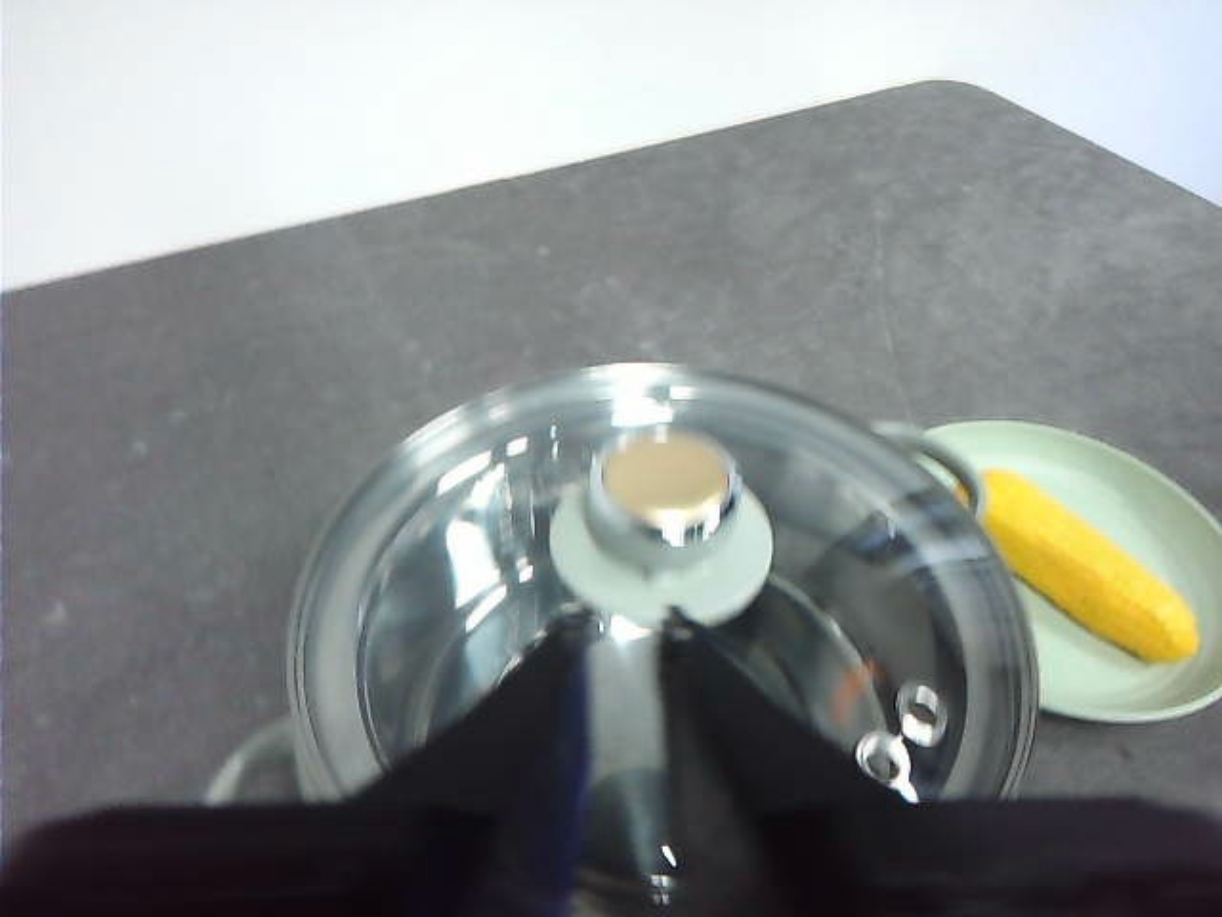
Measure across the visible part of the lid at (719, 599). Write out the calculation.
Physical span ≈ 23.8 cm
Edges: (294, 711), (979, 532)
Apparent span = √((979 - 294)² + (711 - 532)²) = 708 px
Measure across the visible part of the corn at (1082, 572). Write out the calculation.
Physical span ≈ 4.3 cm
Edges: (1058, 606), (1108, 539)
Apparent span = √((1108 - 1058)² + (606 - 539)²) = 84 px
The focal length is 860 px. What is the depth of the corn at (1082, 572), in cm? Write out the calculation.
Distance = focal length × physical span / apparent span = 860 × 4.3 / 84 = 44.0 cm
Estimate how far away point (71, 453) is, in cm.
53.5
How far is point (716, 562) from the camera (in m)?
0.27
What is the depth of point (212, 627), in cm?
44.6
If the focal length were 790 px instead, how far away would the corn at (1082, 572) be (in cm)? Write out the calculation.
Distance = focal length × physical span / apparent span = 790 × 4.3 / 84 = 40.4 cm
